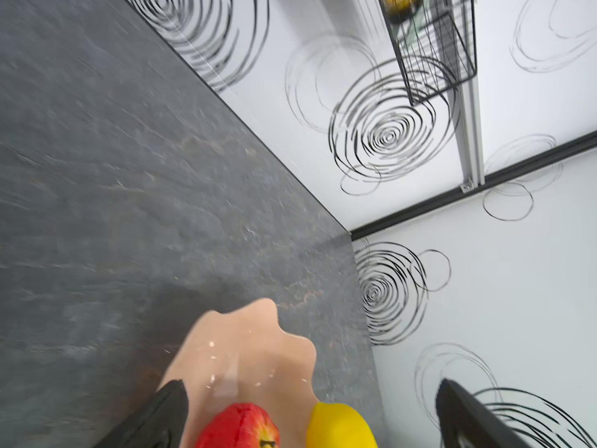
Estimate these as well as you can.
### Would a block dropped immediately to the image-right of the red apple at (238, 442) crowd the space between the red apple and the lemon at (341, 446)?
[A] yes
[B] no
A

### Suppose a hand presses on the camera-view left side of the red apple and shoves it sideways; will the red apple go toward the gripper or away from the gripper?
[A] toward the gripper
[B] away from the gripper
A

